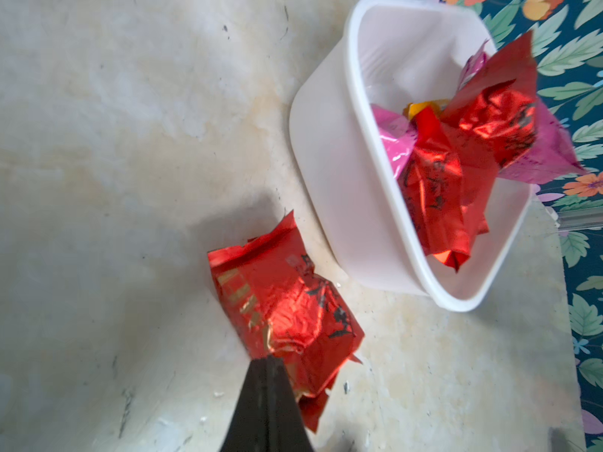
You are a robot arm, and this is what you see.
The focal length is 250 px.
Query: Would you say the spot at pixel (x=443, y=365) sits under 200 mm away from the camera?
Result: No
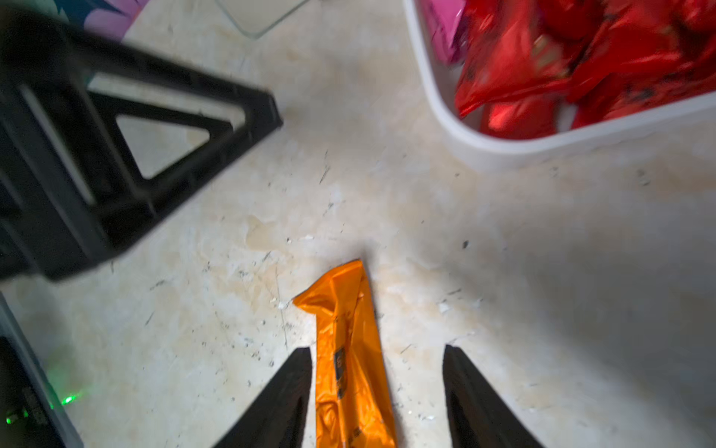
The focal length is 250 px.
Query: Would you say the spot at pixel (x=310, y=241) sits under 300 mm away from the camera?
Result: Yes
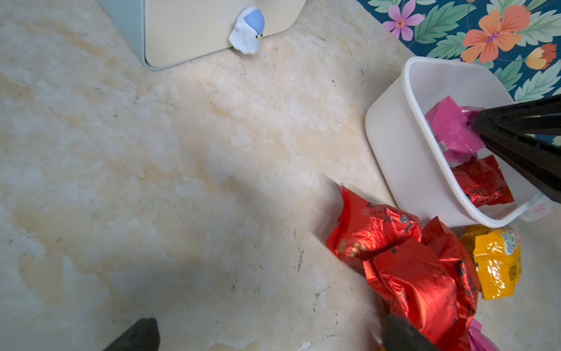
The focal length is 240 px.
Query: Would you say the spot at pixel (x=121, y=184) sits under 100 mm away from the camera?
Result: No
